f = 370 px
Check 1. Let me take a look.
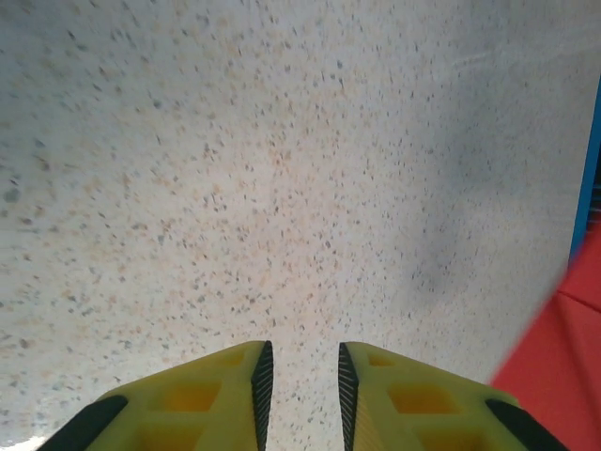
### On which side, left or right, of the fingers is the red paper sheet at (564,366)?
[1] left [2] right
2

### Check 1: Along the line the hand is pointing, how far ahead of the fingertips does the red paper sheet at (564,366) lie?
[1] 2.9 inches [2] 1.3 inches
1

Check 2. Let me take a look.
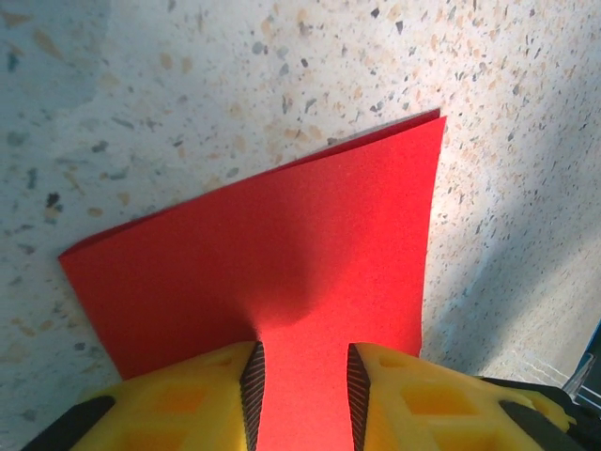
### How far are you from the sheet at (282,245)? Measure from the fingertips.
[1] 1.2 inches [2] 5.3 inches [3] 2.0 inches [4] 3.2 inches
1

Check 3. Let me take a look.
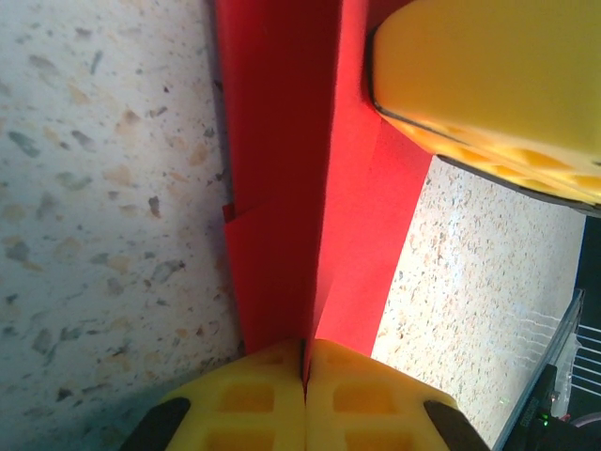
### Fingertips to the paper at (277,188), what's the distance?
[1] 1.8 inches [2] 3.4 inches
1

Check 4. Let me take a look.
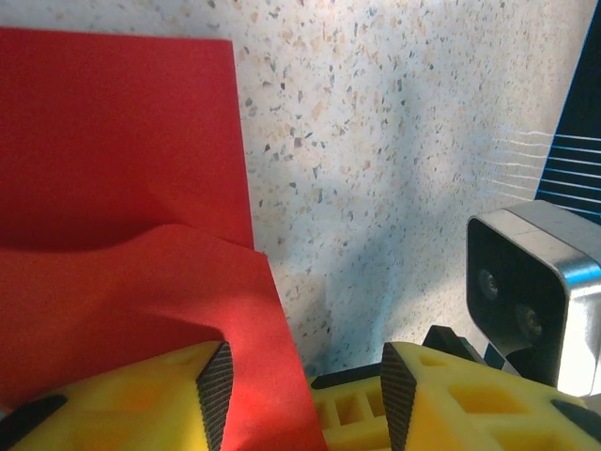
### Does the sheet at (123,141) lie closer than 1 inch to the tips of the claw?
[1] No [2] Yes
1

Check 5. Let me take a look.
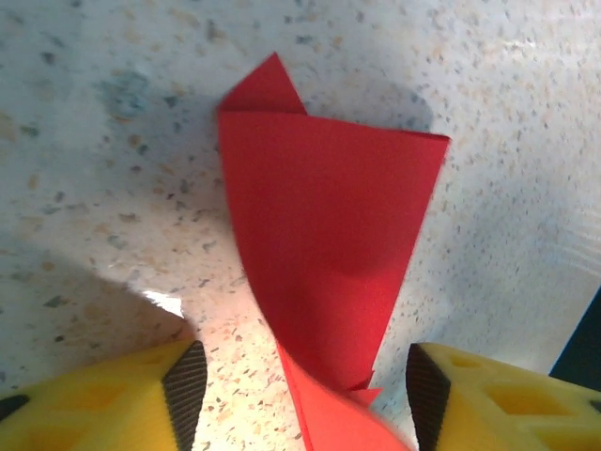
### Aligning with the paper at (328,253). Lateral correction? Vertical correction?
right: 0.3 inches, up: 0.7 inches

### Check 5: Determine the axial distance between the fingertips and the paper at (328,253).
0.9 inches

